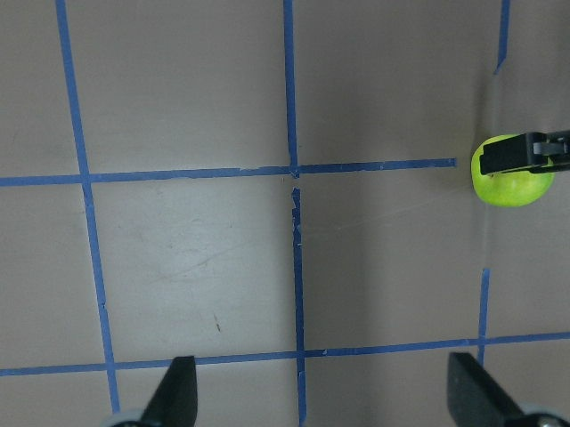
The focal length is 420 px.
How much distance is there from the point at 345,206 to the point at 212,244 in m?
0.168

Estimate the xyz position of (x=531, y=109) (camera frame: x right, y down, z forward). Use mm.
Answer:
(281, -122, 488)

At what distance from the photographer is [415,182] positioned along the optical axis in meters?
0.504

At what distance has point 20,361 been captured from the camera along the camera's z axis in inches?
20.98

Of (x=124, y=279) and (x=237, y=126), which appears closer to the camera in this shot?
(x=237, y=126)

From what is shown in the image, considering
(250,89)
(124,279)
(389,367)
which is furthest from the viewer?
(389,367)

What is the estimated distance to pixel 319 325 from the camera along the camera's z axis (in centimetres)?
54.6

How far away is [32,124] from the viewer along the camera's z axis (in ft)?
1.513

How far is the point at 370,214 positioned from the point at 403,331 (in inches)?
6.67

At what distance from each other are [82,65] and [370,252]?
15.52 inches

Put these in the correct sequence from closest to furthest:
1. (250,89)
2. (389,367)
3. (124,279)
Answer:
1. (250,89)
2. (124,279)
3. (389,367)

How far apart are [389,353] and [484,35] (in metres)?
0.410

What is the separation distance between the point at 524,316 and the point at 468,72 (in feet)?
1.088

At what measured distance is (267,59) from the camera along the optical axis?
18.04 inches

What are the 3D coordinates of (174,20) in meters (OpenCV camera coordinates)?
(-0.126, -0.206, 0.443)

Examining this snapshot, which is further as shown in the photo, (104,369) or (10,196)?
(104,369)

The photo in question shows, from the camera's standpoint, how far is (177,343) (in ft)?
1.772

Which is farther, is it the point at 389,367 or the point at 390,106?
the point at 389,367

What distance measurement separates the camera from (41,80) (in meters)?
0.450

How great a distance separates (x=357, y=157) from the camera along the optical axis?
49.2cm

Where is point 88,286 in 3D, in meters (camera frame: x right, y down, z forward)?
(-0.253, 0.091, 0.515)

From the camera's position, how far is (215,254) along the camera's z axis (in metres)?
0.513

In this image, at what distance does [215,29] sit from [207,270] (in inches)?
11.00
